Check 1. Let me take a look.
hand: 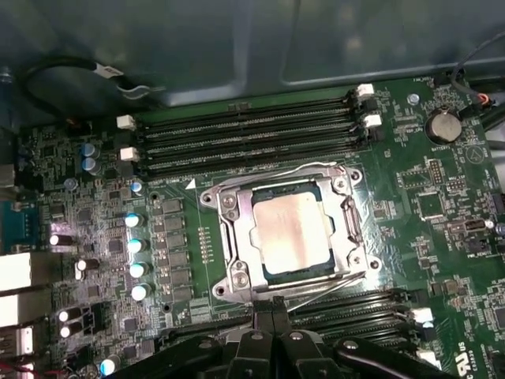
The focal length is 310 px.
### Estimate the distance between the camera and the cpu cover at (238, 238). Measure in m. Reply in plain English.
Depth: 0.185 meters.

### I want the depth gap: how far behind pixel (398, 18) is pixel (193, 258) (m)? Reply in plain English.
I'd say 0.032 meters.

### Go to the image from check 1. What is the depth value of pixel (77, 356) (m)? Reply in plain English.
0.163 meters from the camera.

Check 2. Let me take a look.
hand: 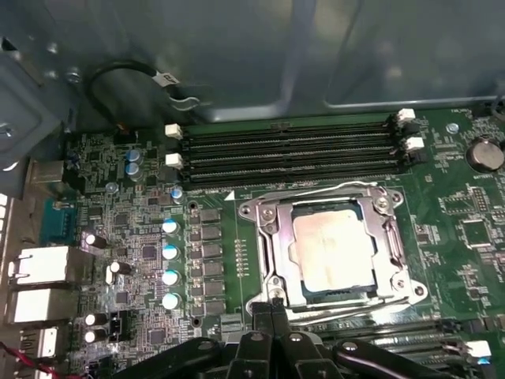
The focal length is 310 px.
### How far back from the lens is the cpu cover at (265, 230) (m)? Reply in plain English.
Roughly 0.184 meters from the viewpoint.

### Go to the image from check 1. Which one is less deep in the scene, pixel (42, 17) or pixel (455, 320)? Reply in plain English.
Pixel (42, 17) is nearer.

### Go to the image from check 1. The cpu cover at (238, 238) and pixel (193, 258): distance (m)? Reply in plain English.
I'd say 0.030 meters.

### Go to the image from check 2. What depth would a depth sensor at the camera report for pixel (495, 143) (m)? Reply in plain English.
Depth: 0.203 meters.

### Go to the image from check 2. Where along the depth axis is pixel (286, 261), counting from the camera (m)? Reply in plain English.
Estimated at 0.175 meters.

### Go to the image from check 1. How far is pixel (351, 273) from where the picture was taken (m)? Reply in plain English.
It's about 0.185 meters away.

